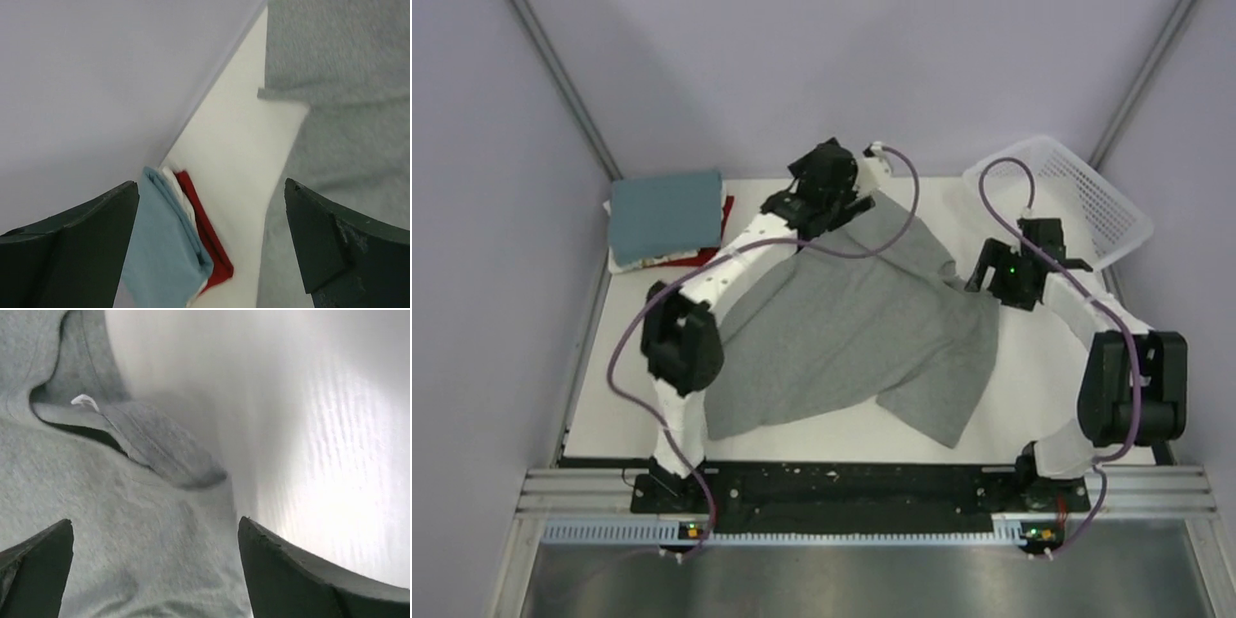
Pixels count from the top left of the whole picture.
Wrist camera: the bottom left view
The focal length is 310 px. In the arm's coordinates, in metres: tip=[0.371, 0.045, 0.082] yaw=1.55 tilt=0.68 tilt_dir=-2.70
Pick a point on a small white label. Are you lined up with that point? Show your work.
Small white label: at (84, 401)
Where the gripper would land if it went straight down: (184, 495)
Offset right in the image: about -0.074 m
Offset up in the image: about 0.055 m
Image right, in the arm's axes = (cos(yaw), sin(yaw)) = (cos(1.55), sin(1.55)) = (0.021, 1.000)
Image up, in the arm's axes = (-sin(yaw), cos(yaw)) = (-1.000, 0.021)
Move = offset right * image right + offset up * image up = -0.074 * (0.021, 1.000) + 0.055 * (-1.000, 0.021) = (-0.057, -0.073) m
Goal = tip + move = (0.371, 0.045) + (-0.057, -0.073) = (0.314, -0.028) m
Length of the move = sqrt((-0.057)^2 + (-0.073)^2) = 0.093 m
Lined up (within 0.02 m)? 0.093 >= 0.02, so no
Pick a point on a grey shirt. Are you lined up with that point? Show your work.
Grey shirt: at (109, 520)
Where the gripper would land if it went straight down: (184, 495)
Offset right in the image: about -0.064 m
Offset up in the image: about -0.032 m
Image right, in the arm's axes = (cos(yaw), sin(yaw)) = (cos(1.55), sin(1.55)) = (0.021, 1.000)
Image up, in the arm's axes = (-sin(yaw), cos(yaw)) = (-1.000, 0.021)
Move = offset right * image right + offset up * image up = -0.064 * (0.021, 1.000) + (-0.032) * (-1.000, 0.021) = (0.031, -0.065) m
Goal = tip + move = (0.371, 0.045) + (0.031, -0.065) = (0.402, -0.020) m
Length of the move = sqrt(0.031^2 + (-0.065)^2) = 0.072 m
Lined up (within 0.02 m)? 0.072 >= 0.02, so no
